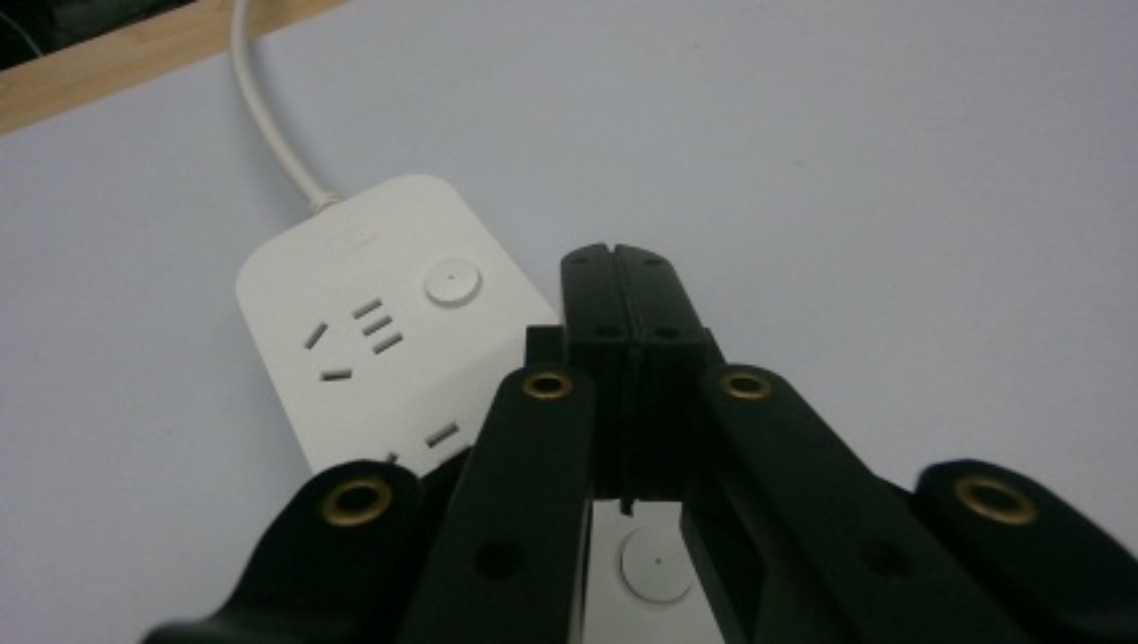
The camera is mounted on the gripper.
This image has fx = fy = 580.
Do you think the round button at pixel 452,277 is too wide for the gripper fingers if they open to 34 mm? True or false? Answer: false
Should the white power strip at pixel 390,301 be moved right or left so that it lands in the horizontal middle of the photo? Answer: right
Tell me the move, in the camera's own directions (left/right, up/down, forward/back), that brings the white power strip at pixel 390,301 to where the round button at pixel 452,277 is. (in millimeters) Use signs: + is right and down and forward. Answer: (16, -6, -1)
